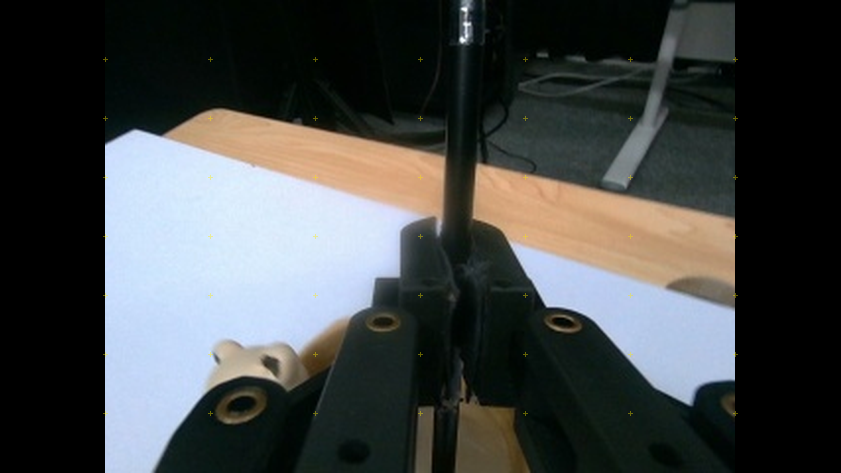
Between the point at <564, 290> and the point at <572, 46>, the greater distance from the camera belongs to the point at <572, 46>.
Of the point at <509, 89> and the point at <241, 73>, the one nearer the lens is the point at <241, 73>.
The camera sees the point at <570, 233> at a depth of 0.29m.
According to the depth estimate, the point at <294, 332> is 0.23m from the camera.
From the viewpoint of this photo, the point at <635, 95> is 1.67m away.
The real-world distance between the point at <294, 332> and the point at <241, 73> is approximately 1.26m.
